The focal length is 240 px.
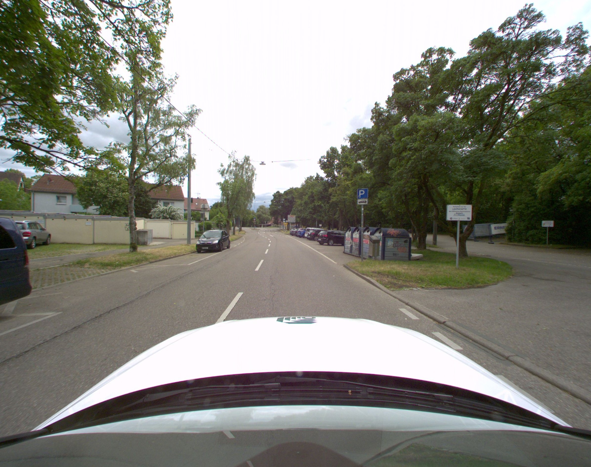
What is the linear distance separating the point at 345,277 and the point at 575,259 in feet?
49.0

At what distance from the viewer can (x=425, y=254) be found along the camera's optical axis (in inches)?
547

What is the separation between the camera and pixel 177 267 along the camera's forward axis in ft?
34.2

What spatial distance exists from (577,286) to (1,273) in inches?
496

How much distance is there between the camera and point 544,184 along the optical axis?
1973 centimetres

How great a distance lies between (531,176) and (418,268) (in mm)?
25811

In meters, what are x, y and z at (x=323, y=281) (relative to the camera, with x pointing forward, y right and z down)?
(7.05, 0.81, 1.36)

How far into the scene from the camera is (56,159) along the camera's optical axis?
7968 millimetres

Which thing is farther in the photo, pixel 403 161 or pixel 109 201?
pixel 109 201

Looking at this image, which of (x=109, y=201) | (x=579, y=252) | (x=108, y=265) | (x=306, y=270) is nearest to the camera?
(x=306, y=270)

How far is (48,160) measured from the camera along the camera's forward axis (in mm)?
7960

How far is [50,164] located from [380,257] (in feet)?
43.4

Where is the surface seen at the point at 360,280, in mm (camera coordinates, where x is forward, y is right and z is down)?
(7095, 1903, 1341)

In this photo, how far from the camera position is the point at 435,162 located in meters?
7.82

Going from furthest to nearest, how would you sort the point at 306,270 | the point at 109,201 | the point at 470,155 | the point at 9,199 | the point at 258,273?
1. the point at 9,199
2. the point at 109,201
3. the point at 470,155
4. the point at 306,270
5. the point at 258,273

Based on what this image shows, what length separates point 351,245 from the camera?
14.4m

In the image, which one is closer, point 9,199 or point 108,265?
point 108,265

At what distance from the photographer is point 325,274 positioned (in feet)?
26.5

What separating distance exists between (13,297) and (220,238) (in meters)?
13.4

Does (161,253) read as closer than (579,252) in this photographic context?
Yes

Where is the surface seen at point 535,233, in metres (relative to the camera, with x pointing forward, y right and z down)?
(21.20, 20.91, 0.01)

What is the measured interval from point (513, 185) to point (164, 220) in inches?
1521

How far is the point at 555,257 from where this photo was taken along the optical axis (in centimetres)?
1380
